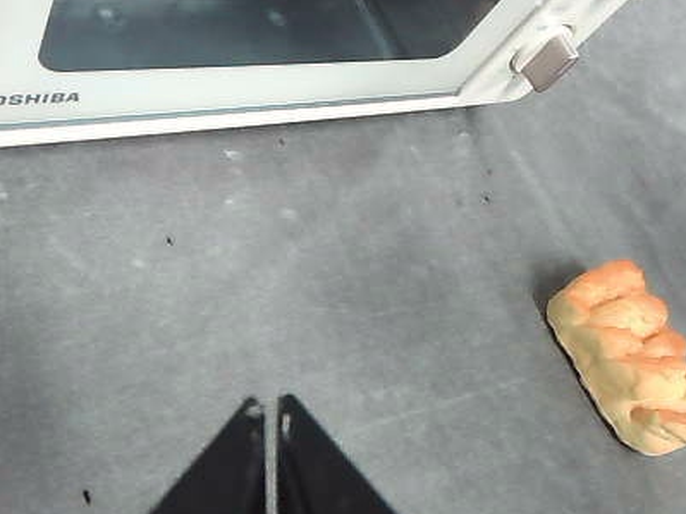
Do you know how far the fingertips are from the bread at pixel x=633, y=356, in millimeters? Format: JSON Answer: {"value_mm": 339}
